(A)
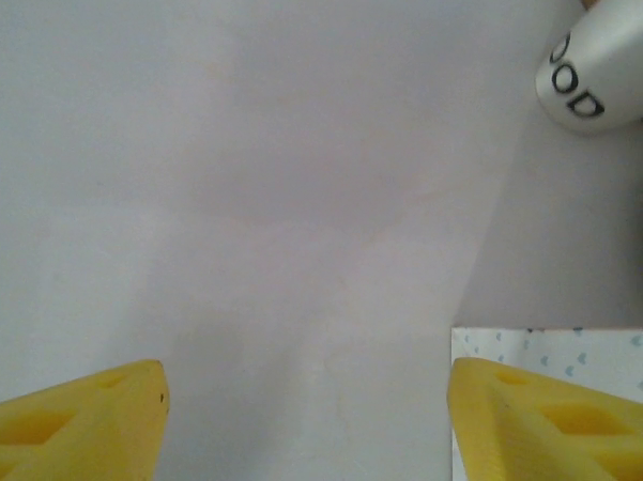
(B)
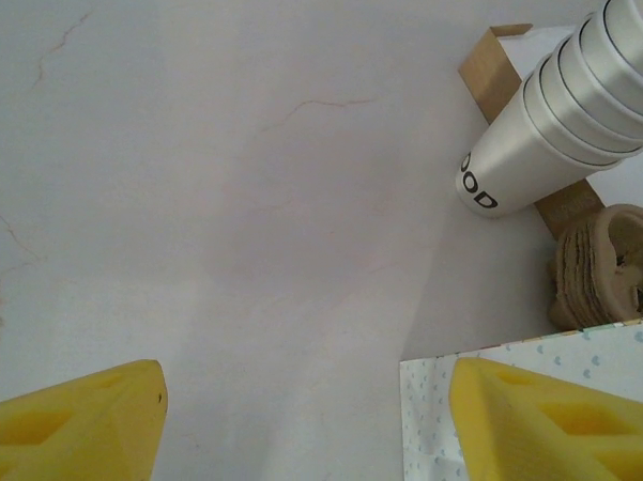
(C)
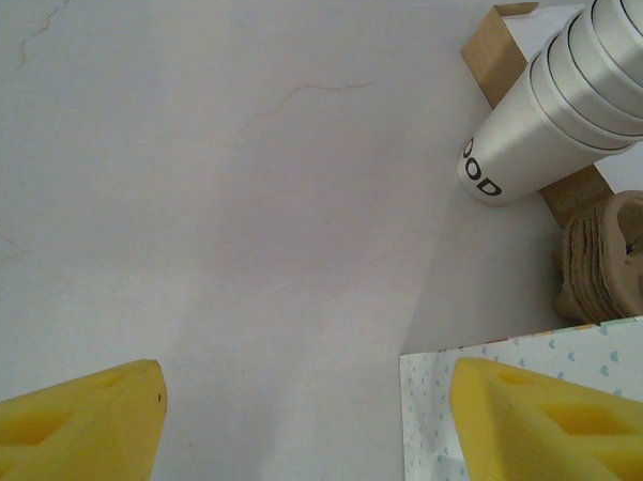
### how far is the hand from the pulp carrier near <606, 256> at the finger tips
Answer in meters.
0.270 meters

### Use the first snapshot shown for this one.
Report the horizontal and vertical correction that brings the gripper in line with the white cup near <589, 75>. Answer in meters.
Right: 0.158 meters, then up: 0.046 meters

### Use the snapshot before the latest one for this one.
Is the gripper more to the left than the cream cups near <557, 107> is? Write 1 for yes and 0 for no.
1

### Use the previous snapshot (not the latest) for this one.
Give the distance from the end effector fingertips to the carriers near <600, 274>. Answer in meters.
0.280 meters

